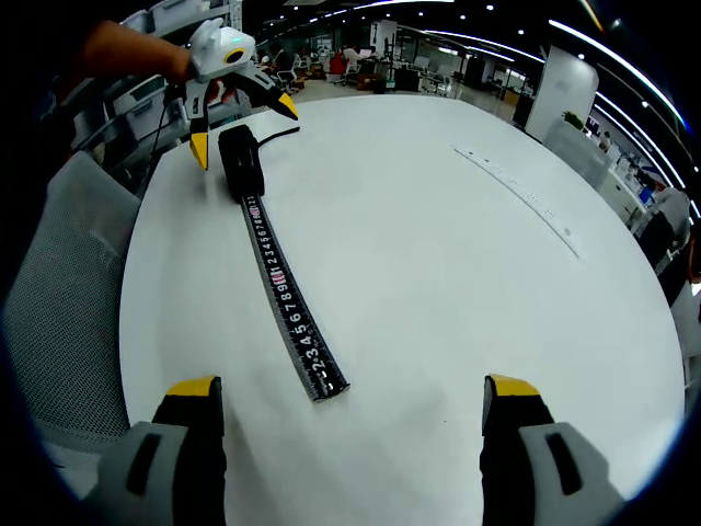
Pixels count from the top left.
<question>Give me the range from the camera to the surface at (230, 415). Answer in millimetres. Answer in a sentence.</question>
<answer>The distance from the camera to the surface at (230, 415) is 125 mm.</answer>
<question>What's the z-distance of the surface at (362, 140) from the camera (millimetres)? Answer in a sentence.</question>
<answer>Seen from the camera, the surface at (362, 140) lies at a depth of 360 mm.</answer>
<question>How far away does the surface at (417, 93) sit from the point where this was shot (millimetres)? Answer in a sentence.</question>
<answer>The camera is separated from the surface at (417, 93) by 3540 mm.</answer>
